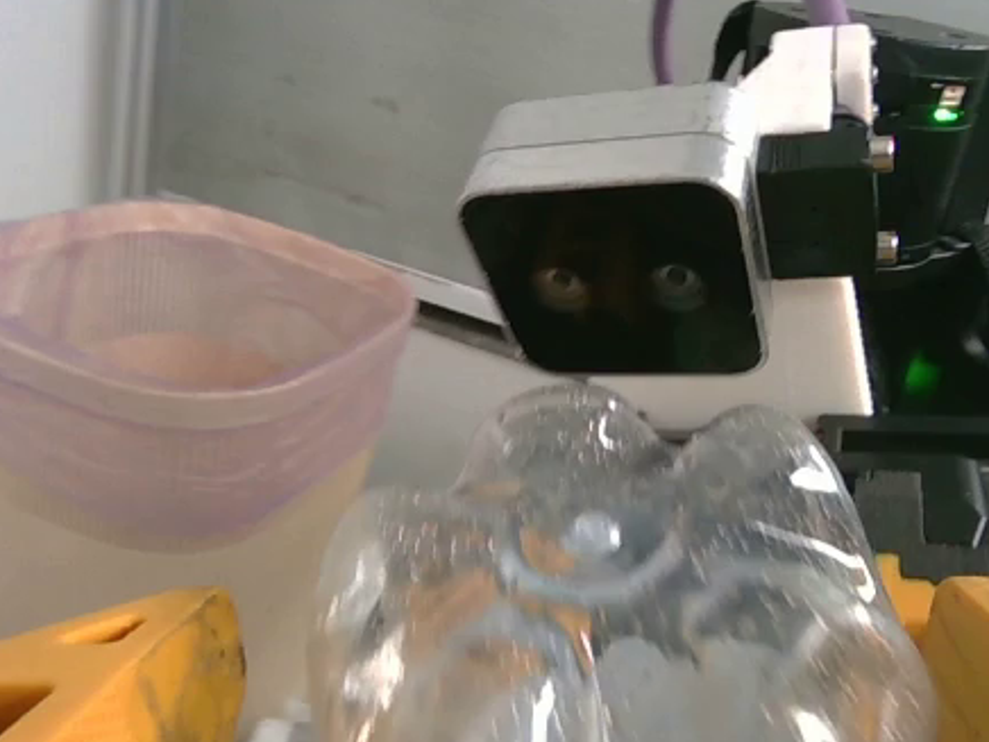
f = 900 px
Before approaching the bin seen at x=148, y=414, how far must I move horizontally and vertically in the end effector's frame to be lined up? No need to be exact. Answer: Go 203mm left and 161mm down.
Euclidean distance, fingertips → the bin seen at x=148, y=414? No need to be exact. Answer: About 387mm from the bin.
